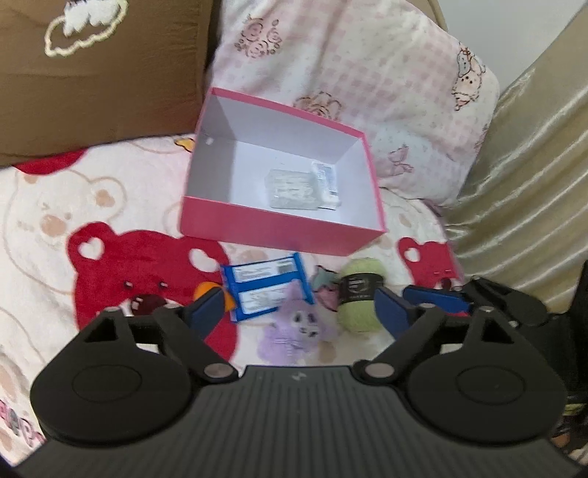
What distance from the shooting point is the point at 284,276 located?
16.04 inches

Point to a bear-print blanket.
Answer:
[55,227]

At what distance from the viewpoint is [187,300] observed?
1.140ft

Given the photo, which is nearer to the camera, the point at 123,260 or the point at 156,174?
the point at 123,260

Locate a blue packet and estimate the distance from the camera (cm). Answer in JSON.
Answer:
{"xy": [266, 291], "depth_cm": 38.9}

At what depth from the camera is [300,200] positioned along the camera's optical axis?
0.470 m

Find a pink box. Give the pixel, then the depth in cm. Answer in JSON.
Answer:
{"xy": [257, 227], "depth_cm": 36.8}

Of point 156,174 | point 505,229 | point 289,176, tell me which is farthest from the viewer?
point 505,229

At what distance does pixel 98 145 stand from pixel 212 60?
0.250 metres

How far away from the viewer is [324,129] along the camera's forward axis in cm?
48.3

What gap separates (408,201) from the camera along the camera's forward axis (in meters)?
0.638

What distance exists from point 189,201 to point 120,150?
0.728ft

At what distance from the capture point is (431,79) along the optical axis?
443 mm

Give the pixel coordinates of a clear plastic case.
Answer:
[292, 189]

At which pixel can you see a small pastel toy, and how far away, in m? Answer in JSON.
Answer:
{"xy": [294, 328], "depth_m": 0.355}

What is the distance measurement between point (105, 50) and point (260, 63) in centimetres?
25.2

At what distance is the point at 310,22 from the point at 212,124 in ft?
0.802

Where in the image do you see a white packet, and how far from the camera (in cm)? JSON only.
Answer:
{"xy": [325, 179], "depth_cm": 51.9}

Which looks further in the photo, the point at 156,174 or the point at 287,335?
the point at 156,174

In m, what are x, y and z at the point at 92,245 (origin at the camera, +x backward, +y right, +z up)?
(-0.314, -0.292, -0.024)

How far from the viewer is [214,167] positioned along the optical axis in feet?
1.493

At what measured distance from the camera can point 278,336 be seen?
350 mm

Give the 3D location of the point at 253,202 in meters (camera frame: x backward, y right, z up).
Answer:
(-0.460, -0.074, 0.044)
